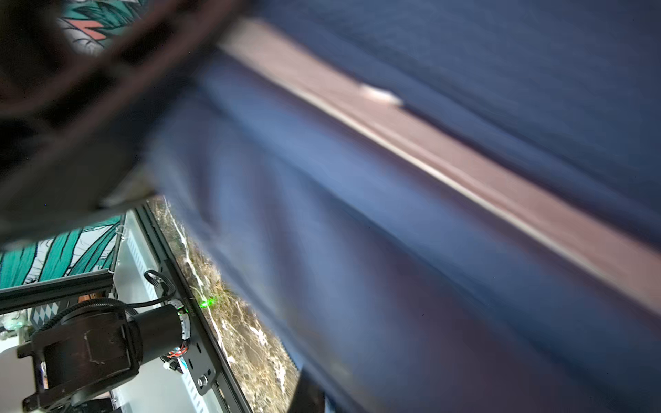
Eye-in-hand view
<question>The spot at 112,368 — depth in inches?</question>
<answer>10.2 inches</answer>
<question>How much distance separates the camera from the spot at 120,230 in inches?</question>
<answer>20.6 inches</answer>
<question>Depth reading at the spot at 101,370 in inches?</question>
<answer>9.9 inches</answer>
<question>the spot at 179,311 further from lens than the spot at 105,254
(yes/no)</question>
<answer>no</answer>
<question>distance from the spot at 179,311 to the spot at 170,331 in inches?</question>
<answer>1.1 inches</answer>
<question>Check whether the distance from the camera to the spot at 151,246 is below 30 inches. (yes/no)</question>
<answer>yes</answer>
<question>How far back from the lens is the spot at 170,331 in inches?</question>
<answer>12.8 inches</answer>
